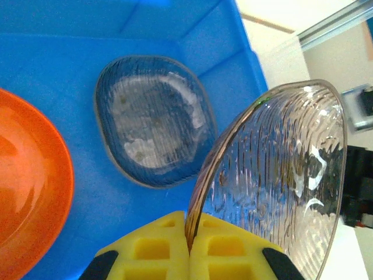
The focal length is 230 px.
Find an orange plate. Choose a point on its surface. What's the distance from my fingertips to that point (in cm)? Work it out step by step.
Where the fingertips would meet: at (190, 224), depth ≈ 9.4 cm
Orange plate: at (29, 192), depth ≈ 17.4 cm
Forward = object depth - fingertip depth = 17.4 - 9.4 = 8.0 cm
Right of the fingertips ≈ -12.2 cm
Down from the fingertips ≈ 0.6 cm
Total distance = sqrt(forward^2 + right^2 + down^2) = sqrt(8.0^2 + (-12.2)^2 + 0.6^2) = 14.6 cm
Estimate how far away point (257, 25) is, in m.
0.47
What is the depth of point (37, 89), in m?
0.20
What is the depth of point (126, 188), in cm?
22.9
